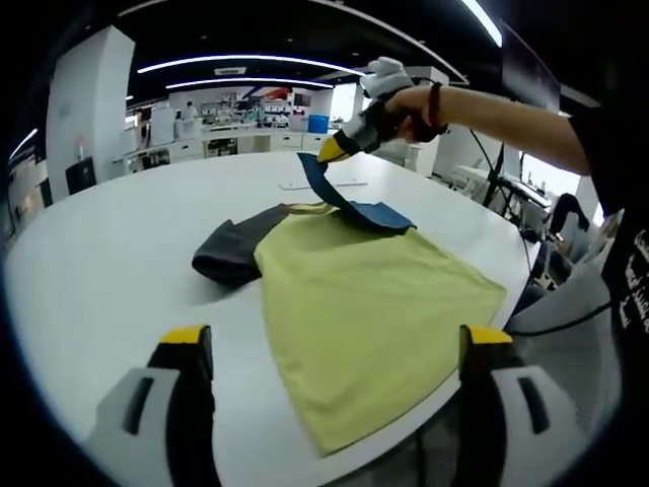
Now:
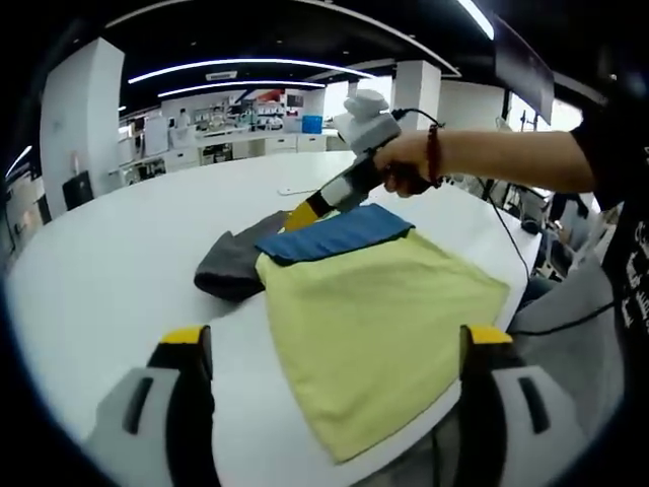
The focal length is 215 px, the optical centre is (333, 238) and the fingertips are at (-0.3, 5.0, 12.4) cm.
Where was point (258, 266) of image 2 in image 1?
[256, 254]
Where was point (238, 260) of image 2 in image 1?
[237, 246]
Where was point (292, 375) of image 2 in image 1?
[283, 363]
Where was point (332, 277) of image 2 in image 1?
[329, 269]
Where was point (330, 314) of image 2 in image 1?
[325, 304]
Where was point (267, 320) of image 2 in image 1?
[261, 306]
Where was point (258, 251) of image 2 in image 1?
[257, 239]
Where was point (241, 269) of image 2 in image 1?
[240, 255]
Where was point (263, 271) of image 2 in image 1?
[261, 258]
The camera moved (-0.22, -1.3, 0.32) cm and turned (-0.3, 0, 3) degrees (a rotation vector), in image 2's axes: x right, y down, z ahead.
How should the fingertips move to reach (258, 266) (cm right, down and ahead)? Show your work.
Same point in image 1: (256, 254)
Lens distortion: small
With the camera's turn undone = (256, 254) rotated by (0.3, 0, -3) degrees = (257, 257)
Parallax in y = 257 - 266 = -9 px, too small to triangulate
Depth ≈ 29.5 cm
Right of the camera ≈ -10.9 cm
Down from the camera ≈ 3.9 cm
Offset = (right, down, depth) - fingertips = (-10.9, 3.9, 29.5) - (-0.3, 5.0, 12.4) = (-10.6, -1.1, 17.1) cm
Between the fingers? no
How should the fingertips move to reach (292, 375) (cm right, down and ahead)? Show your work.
Same point in image 1: (283, 363)
Lens distortion: too large to triangulate
Depth ≈ 18.2 cm
Right of the camera ≈ -4.1 cm
Down from the camera ≈ 13.8 cm
Offset = (right, down, depth) - fingertips = (-4.1, 13.8, 18.2) - (-0.3, 5.0, 12.4) = (-3.8, 8.8, 5.8) cm
Between the fingers? no
